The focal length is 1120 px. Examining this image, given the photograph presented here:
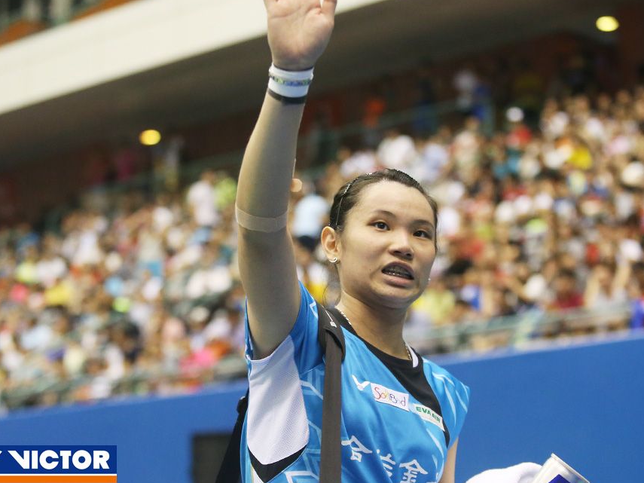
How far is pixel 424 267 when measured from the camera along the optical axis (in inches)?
108

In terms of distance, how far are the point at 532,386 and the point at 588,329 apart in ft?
2.28

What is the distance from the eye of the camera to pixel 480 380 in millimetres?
7208

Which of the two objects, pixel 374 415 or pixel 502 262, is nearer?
pixel 374 415

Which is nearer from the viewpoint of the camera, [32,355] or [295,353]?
[295,353]

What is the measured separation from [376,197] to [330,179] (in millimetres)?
9499

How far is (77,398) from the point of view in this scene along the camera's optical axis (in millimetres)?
10467

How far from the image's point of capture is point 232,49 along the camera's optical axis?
15649 mm

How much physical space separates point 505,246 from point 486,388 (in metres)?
2.24

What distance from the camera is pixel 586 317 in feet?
24.2

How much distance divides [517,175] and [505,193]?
0.40 m

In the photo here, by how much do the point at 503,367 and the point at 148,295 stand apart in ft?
20.2

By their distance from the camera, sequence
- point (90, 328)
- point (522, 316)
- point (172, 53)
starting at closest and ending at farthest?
point (522, 316) < point (90, 328) < point (172, 53)

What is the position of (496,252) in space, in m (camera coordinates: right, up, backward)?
(1.43, -0.09, -9.18)

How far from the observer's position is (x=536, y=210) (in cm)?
933

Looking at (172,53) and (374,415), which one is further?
(172,53)

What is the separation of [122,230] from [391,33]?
4.41 m

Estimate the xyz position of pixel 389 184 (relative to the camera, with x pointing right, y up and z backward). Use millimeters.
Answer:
(167, 140, -2784)

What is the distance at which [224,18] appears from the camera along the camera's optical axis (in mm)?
15421

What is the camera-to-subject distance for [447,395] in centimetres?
294

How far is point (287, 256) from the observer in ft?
7.90

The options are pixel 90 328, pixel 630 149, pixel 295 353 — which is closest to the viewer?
pixel 295 353

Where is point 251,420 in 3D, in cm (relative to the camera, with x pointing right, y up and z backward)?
(-16, -40, -253)
